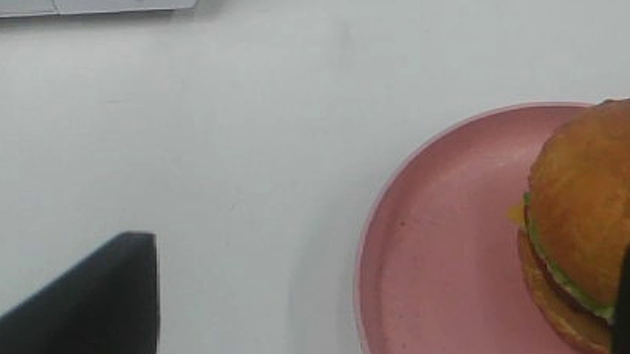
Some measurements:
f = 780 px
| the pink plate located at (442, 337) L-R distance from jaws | Right by 1.0 inches |
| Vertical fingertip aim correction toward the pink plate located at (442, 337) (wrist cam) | Down |
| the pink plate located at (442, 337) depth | 14.5 inches |
